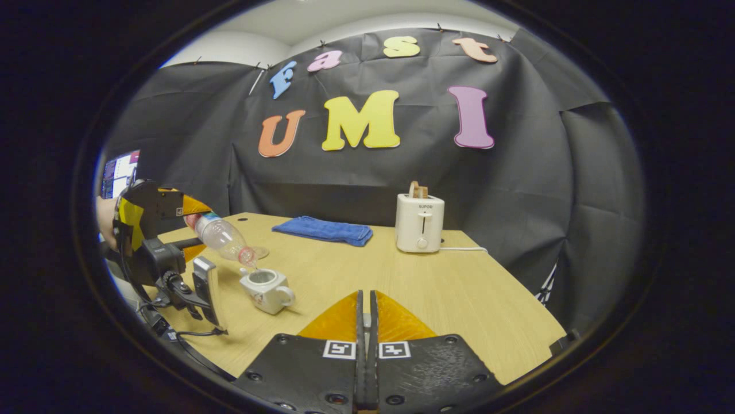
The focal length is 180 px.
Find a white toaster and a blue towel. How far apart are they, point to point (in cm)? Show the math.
White toaster: at (420, 211), depth ≈ 45.0 cm
Blue towel: at (310, 227), depth ≈ 62.3 cm
Gap in the image plane ≈ 34.5 cm
Depth gap = 62.3 - 45.0 = 17.3 cm
Total distance = √(gap in the image plane² + depth gap²) = √(34.5² + 17.3²) = 38.6 cm
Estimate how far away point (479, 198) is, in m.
0.584
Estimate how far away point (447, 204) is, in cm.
64.3
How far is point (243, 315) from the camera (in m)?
0.178
